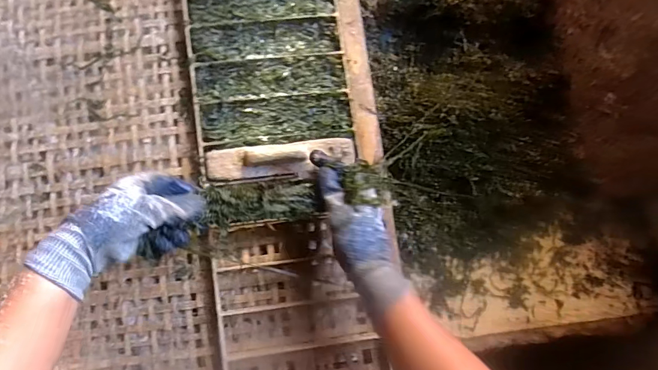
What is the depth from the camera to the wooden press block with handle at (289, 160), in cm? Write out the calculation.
Edge pixels: (205, 168), (355, 154)
True span across the view: about 21.0 cm
Apparent span = sqrt((355 - 205)^2 + (168 - 154)^2) = 151 px
Focal length: about 400 px
Depth = focal length * true span / apparent span = 400 * 21.0 / 151 = 55.6 cm
